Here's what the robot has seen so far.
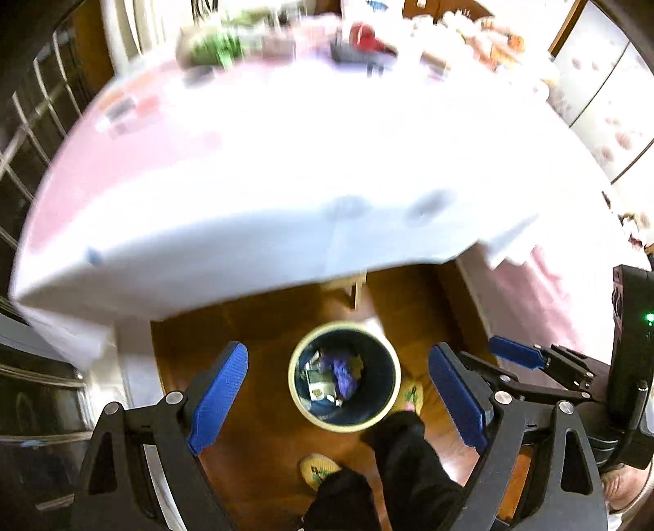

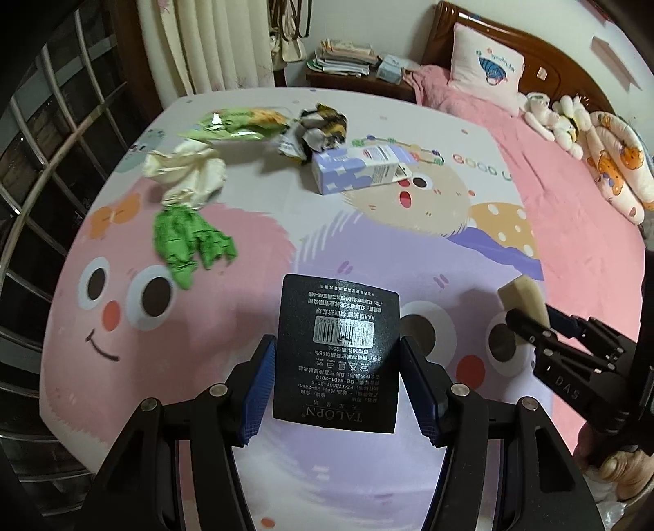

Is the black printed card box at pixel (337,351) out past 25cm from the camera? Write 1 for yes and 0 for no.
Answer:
0
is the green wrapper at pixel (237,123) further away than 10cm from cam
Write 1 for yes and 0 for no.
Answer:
1
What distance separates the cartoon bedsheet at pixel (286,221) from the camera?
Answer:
The depth is 26.1cm.
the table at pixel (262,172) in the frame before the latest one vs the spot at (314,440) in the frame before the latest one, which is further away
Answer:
Looks like the spot at (314,440) in the frame before the latest one.
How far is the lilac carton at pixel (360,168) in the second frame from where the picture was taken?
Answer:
It's about 25.3cm away.
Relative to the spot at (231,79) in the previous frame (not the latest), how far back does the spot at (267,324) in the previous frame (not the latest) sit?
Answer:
By about 52.4cm.
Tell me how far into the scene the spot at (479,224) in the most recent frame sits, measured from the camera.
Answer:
Estimated at 28.3cm.
